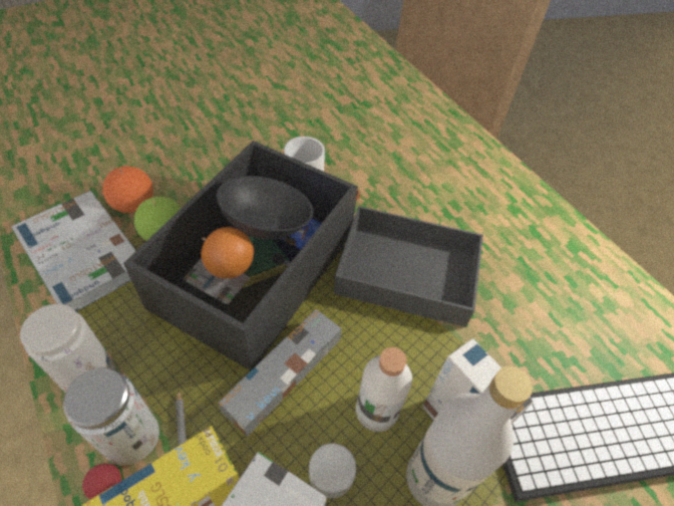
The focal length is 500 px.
3D dist the pen at column 181, row 420 to the surface at column 337, row 184:
41.2 cm
depth reading for the card at column 214, row 283:
74.6 cm
dist the surface at column 246, row 74 to the ball at column 100, row 479:
88.8 cm
distance camera to the ball at column 100, row 479:
58.7 cm
